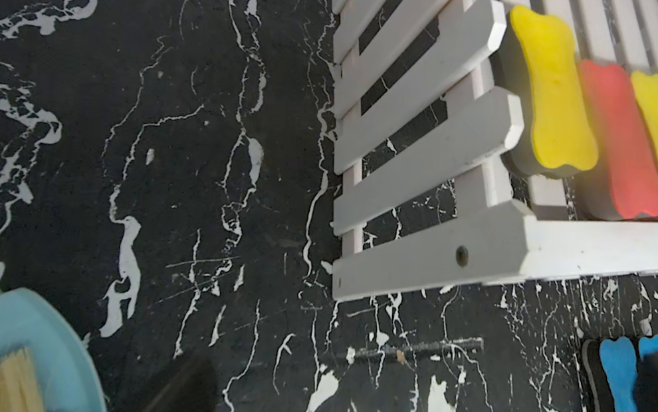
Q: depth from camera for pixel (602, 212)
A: Depth: 17.5 centimetres.
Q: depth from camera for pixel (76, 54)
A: Depth: 26.6 centimetres.
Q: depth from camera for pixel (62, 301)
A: Depth: 24.7 centimetres.
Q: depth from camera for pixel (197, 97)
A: Depth: 28.0 centimetres.
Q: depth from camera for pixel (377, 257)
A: Depth: 22.3 centimetres.
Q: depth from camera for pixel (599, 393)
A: Depth: 31.1 centimetres.
